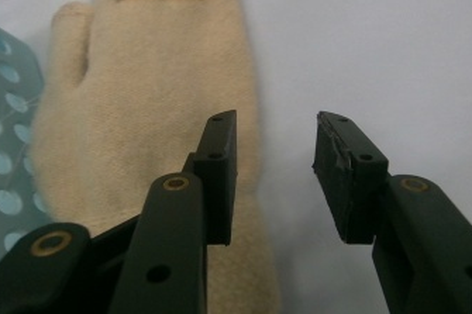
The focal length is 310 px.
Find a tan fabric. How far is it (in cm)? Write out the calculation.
Pixel: (151, 71)
Opposite edges: (33, 161), (257, 136)
Span in the image = √((257 - 33)² + (161 - 136)²) = 225 px
Real span ≈ 8.8 cm
Distance = focal length · real span / span in the image = 310 · 8.8 / 225 = 12.1 cm
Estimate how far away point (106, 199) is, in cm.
10.3
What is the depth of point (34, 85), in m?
0.145
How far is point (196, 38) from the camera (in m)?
0.140
